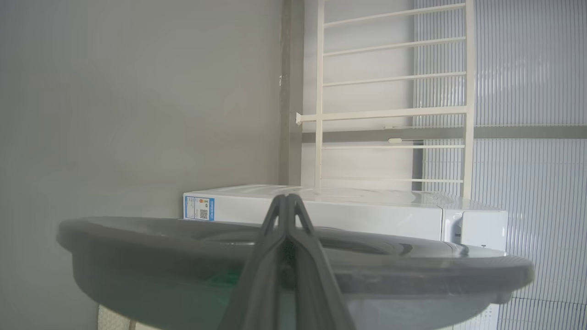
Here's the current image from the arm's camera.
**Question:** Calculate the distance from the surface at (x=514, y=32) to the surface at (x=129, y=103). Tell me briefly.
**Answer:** The surface at (x=129, y=103) lies at a distance from the surface at (x=514, y=32) of about 197 cm.

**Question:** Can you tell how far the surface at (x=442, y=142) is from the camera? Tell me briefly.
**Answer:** The depth of the surface at (x=442, y=142) is 130 cm.

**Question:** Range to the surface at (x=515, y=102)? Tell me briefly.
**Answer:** The surface at (x=515, y=102) sits 126 cm from the camera.

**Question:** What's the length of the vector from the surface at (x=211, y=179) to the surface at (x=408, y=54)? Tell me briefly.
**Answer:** The surface at (x=408, y=54) lies at a distance from the surface at (x=211, y=179) of about 134 cm.

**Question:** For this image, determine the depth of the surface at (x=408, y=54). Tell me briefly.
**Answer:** The camera is separated from the surface at (x=408, y=54) by 132 cm.

